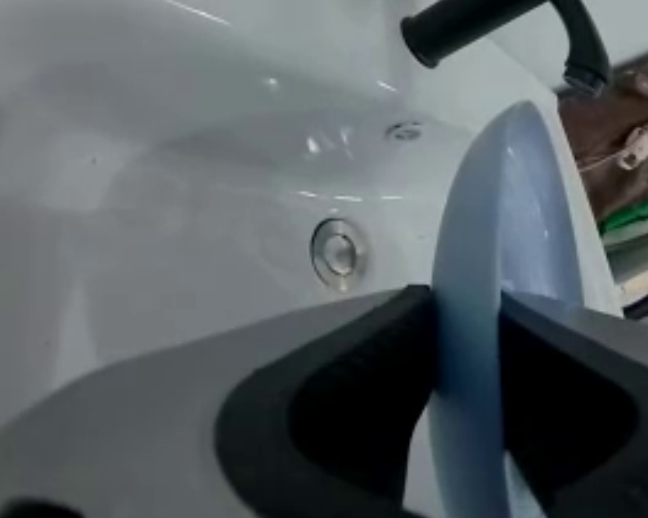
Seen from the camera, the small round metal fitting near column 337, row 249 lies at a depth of 32.5 centimeters.
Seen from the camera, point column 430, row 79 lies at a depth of 24.9 centimeters.
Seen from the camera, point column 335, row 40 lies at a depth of 19.4 centimeters.
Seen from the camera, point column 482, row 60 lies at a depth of 30.4 centimeters.
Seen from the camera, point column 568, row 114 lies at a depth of 46.1 centimeters.
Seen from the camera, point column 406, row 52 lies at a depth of 23.2 centimeters.
